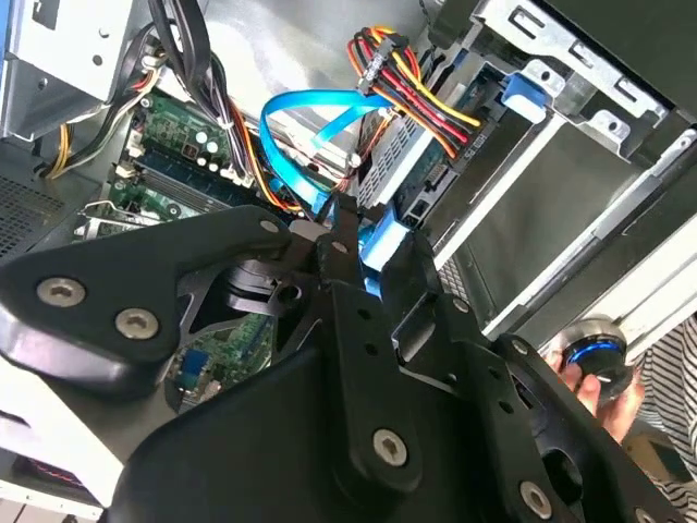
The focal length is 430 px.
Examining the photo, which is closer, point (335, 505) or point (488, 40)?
point (335, 505)

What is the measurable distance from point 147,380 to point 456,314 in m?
0.079

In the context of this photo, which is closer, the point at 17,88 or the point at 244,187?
the point at 17,88

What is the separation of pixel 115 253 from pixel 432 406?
0.066 metres

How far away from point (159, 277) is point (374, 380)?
1.67 inches

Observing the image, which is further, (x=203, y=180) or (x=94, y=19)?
(x=203, y=180)

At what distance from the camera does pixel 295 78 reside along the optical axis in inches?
12.09

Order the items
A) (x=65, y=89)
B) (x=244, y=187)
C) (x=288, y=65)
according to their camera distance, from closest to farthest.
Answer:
1. (x=65, y=89)
2. (x=288, y=65)
3. (x=244, y=187)

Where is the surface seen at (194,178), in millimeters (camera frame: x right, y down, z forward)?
(-109, -58, 310)

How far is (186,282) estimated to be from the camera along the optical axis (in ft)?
0.275

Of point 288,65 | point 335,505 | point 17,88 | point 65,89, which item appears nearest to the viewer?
point 335,505

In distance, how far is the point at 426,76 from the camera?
220 mm

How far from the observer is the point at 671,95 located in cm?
14.5

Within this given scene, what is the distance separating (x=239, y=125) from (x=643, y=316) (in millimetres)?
425

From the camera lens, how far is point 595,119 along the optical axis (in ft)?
0.544

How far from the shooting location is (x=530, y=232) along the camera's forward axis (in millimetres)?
253

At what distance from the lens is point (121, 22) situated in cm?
14.4

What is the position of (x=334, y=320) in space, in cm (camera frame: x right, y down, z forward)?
(-0.2, 1.2, 8.5)

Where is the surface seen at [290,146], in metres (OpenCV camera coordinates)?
(-0.035, -0.071, 0.271)

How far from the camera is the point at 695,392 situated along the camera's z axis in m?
0.623

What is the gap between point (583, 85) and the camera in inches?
6.40

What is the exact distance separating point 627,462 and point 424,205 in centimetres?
12.6
